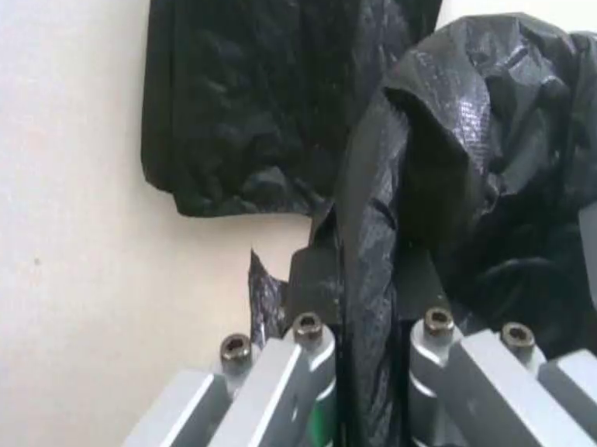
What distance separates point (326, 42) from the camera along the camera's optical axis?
0.399 m

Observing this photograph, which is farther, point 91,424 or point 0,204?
point 91,424

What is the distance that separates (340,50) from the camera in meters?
0.404

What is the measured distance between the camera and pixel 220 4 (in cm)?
35.8

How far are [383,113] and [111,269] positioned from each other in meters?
0.410

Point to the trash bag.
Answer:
(496, 121)

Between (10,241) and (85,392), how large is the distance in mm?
162

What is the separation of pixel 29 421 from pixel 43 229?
0.190 meters

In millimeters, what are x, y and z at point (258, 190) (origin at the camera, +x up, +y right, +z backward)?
(28, -43, -431)

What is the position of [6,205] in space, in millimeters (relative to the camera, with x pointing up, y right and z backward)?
(14, -296, -402)

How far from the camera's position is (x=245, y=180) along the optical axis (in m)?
0.420

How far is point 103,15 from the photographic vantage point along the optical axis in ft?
1.212

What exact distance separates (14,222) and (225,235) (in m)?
0.214

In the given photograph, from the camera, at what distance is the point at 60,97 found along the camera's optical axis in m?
0.383

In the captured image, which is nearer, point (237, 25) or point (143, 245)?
point (237, 25)

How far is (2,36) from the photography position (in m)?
0.357

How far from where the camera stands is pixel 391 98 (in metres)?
0.120

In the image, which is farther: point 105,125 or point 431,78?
point 105,125
